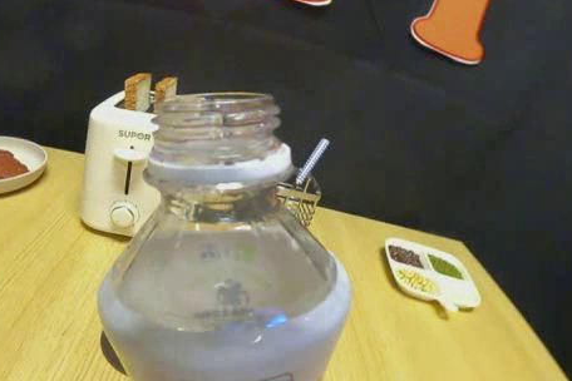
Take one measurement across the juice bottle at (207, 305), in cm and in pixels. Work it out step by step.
True span ≈ 5.5 cm
Edges: (105, 277), (336, 342)
Apparent span = √((336 − 105)² + (342 − 277)²) = 240 px
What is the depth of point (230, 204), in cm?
8.3
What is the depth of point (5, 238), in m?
0.420
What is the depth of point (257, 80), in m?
0.626
